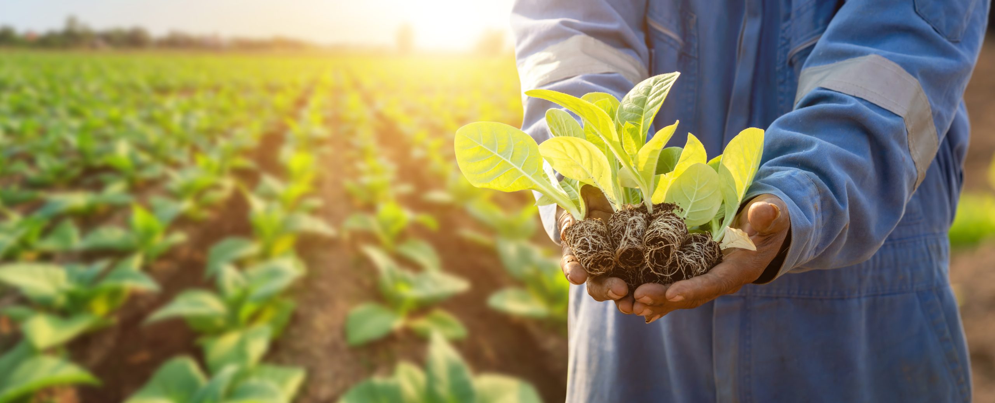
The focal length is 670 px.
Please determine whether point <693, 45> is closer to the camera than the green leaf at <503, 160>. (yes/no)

no

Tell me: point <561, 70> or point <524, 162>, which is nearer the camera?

point <524, 162>

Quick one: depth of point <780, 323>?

about 601 millimeters

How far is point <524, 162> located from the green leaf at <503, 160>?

about 15 millimeters

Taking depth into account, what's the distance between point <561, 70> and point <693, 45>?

about 140 millimeters

